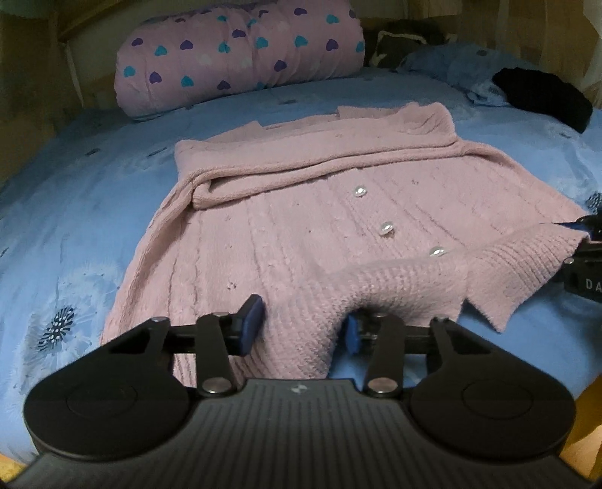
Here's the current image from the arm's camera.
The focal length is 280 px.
### I need to know: is the blue bedsheet at <93, 180> nearer the camera than pixel <120, 238> is? (yes/no)
No

### I need to know: is pixel <460, 72> nearer the camera than pixel <183, 375> is? (yes/no)
No

### I need to know: is pixel <421, 225> nearer the camera than pixel <422, 299> is? (yes/no)
No

### From where this photo was taken, how far away is pixel <537, 202>?
Somewhere near 213mm.

### Could you tell me how far apart the blue bedsheet at <93, 180> and pixel <421, 225> really are?
574mm or so.

### distance pixel <537, 202> and pixel <183, 375>
338mm

